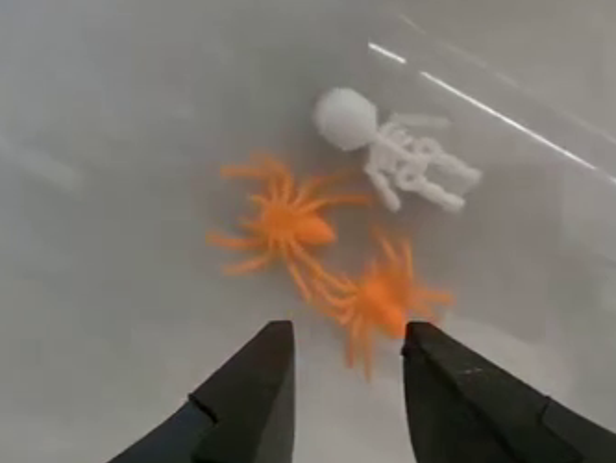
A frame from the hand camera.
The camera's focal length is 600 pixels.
Operator: Scanning the image like a line of English text, which would you come to first, the white skeleton or the orange spider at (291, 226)?
Robot: the orange spider
Operator: Coming at the white skeleton from the same side as the orange spider: is that the right or left in the camera image?
Robot: left
Operator: If you slide a card upward over the picture from the bottom, which of the white skeleton or the orange spider disappears later?
Robot: the white skeleton
